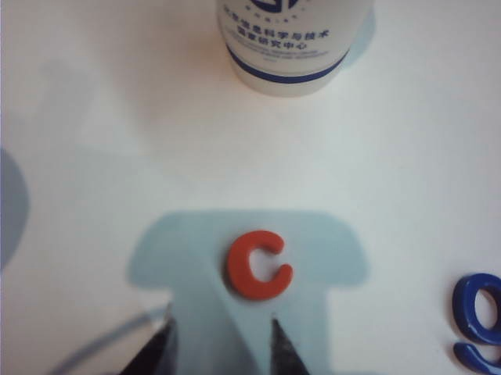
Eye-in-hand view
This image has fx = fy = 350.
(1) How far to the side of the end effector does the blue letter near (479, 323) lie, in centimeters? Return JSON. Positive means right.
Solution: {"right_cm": 8.2}
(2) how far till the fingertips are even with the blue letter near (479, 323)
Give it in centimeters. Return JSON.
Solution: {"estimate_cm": 1.6}
